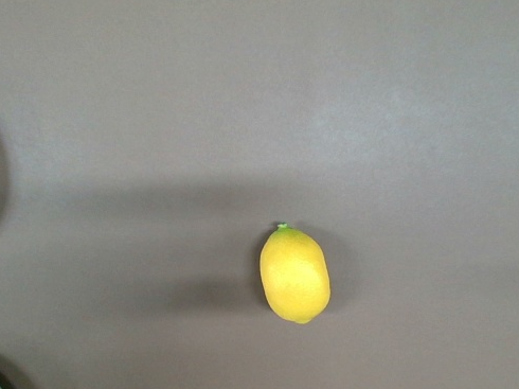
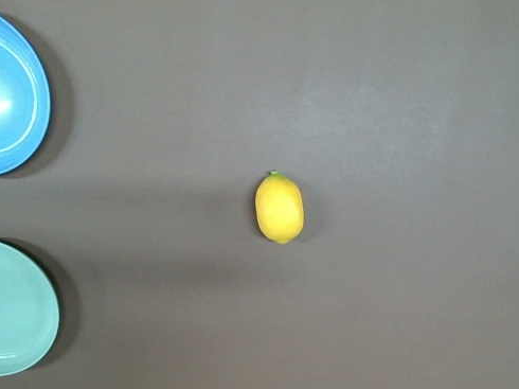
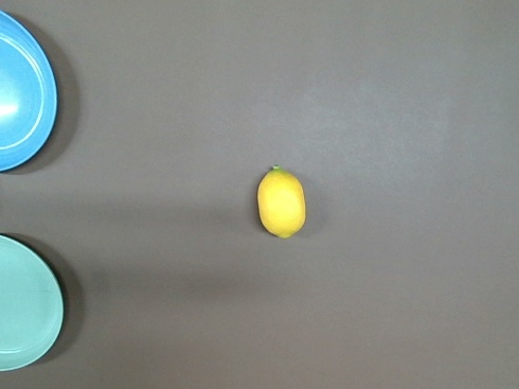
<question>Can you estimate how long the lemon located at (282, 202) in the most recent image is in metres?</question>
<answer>close to 0.09 m</answer>
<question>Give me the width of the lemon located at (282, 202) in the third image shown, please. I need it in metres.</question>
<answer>I'd say 0.06 m.</answer>
